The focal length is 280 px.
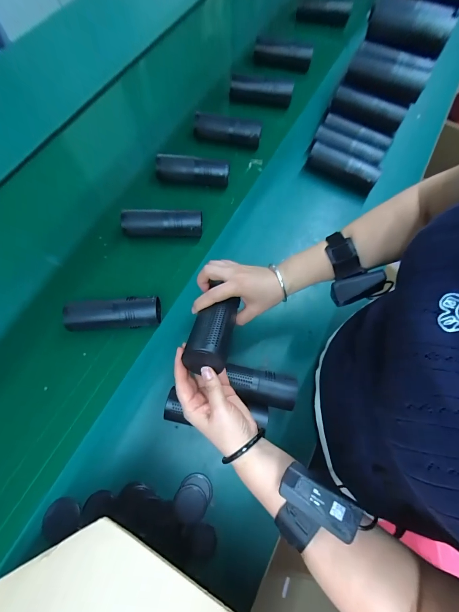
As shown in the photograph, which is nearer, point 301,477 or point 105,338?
point 301,477

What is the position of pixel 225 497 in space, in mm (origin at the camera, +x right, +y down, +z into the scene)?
(-6, 307, 455)

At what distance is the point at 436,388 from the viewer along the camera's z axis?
16.9cm

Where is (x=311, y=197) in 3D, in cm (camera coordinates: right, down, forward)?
(19.6, -25.8, 67.4)

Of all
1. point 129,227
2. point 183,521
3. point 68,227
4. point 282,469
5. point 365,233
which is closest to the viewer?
point 282,469

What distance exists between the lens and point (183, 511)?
1.447ft

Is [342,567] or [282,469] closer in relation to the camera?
[342,567]

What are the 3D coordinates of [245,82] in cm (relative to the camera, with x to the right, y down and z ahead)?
(4.1, -58.6, 74.3)

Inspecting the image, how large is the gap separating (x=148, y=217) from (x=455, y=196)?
0.502m

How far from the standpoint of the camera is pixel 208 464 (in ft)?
1.549

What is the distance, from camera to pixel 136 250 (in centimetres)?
61.2

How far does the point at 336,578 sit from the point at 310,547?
2.8 centimetres

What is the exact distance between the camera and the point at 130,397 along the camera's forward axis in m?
0.489

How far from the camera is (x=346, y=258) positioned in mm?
381

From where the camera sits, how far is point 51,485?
0.452m

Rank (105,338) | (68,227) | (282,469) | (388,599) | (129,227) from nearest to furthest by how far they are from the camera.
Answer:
1. (388,599)
2. (282,469)
3. (105,338)
4. (129,227)
5. (68,227)

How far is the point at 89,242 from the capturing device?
0.614 m

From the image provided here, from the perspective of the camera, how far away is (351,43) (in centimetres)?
108.7

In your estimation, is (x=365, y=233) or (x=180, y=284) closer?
(x=365, y=233)

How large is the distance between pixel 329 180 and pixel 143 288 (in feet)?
1.657

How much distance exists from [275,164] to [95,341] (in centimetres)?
57.2

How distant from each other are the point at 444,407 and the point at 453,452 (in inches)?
0.92

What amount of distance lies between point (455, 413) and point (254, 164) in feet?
2.240
